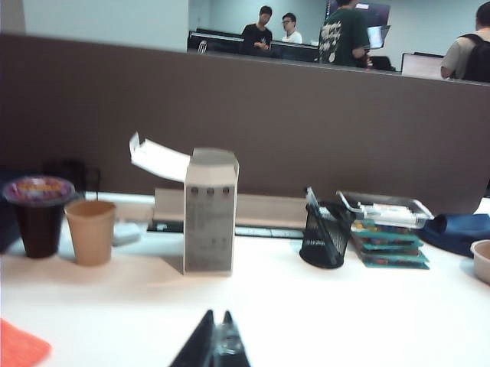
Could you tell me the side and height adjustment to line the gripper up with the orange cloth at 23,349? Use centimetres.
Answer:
24.8 centimeters left and 27.0 centimeters down.
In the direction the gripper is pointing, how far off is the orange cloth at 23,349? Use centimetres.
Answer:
18.2 centimeters.
